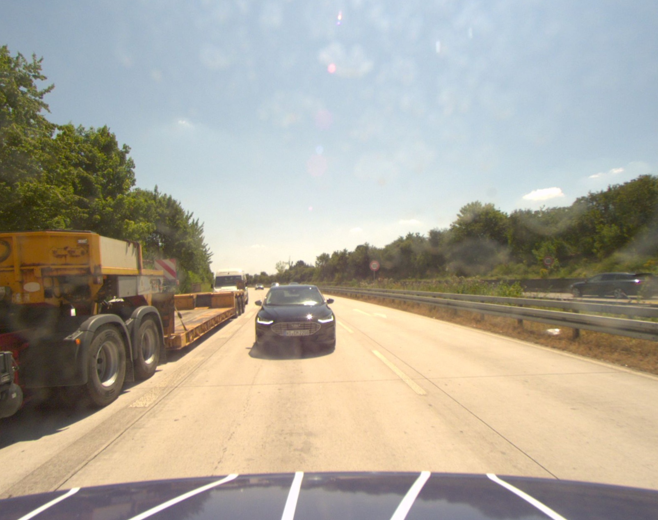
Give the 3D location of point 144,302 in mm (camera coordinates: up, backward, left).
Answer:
(-714, -6026, 3135)

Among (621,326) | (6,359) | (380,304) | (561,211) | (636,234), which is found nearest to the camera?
(6,359)

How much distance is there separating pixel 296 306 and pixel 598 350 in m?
6.40

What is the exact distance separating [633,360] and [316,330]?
5655 mm

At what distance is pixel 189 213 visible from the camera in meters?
49.9

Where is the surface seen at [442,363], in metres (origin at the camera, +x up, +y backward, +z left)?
(-2.02, -7.33, -2.16)

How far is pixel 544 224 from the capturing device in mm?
37320

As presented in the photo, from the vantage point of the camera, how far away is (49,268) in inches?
161

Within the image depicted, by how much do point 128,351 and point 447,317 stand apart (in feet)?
37.2

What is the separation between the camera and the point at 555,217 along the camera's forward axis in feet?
119

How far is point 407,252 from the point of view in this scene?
6347 cm

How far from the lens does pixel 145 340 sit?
19.5 ft

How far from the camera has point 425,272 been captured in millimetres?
56317

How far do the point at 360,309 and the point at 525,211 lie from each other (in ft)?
88.0

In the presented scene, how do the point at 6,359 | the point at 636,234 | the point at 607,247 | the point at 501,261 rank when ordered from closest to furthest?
the point at 6,359, the point at 636,234, the point at 607,247, the point at 501,261

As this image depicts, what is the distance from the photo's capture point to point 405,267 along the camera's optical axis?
64987 millimetres

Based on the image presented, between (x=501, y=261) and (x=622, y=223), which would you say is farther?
(x=501, y=261)

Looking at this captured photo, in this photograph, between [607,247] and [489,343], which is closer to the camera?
[489,343]

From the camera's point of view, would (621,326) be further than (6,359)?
Yes

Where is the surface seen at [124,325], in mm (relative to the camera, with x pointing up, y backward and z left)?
(-1007, -5458, 3180)

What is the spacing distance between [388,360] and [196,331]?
4624 mm

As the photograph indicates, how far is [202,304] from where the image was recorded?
15.9 meters

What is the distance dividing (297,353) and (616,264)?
89.3ft
